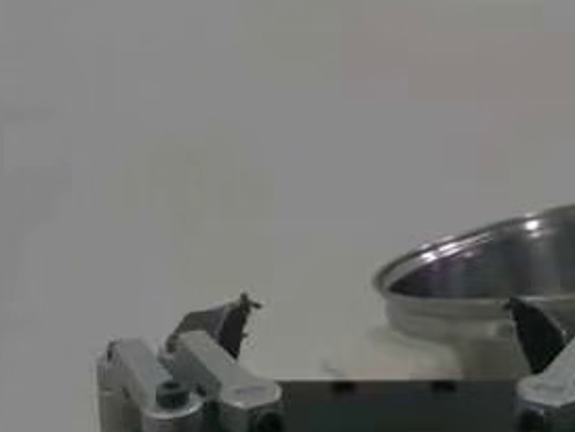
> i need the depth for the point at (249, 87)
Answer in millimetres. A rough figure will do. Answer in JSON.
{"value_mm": 681}
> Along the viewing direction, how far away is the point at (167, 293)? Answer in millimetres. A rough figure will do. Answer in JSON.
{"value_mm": 685}
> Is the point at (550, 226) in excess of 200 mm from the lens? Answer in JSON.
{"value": true}
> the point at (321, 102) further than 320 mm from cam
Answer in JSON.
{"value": true}
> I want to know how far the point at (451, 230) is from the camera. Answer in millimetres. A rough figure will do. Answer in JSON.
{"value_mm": 749}
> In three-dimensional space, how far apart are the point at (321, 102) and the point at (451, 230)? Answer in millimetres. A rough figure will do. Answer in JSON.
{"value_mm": 201}
